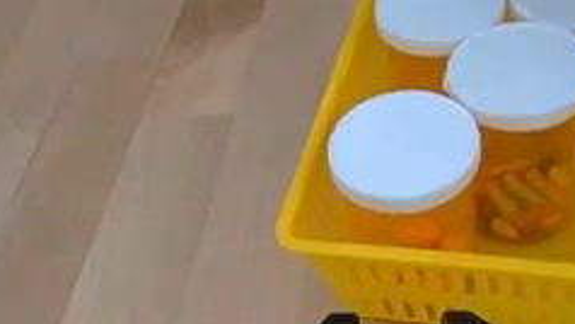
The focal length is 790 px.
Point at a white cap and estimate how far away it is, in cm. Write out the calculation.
Position in the image: (404, 143)
Opposite edges: (329, 152), (479, 152)
Size in the image = 479 - 329 = 150 px
Real size ≈ 4.3 cm
Distance = focal length * real size / size in the image = 790 * 4.3 / 150 = 22.6 cm
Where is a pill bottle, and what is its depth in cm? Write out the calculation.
Position in the image: (523, 66)
Opposite edges: (494, 237), (529, 23)
Size in the image = sqrt((529 - 494)^2 + (237 - 23)^2) = 217 px
Real size ≈ 7.2 cm
Distance = focal length * real size / size in the image = 790 * 7.2 / 217 = 26.2 cm
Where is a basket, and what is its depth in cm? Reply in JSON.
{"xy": [561, 288], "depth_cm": 21.0}
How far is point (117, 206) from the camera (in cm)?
32.5
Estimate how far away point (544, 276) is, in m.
0.206
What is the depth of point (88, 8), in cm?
43.0
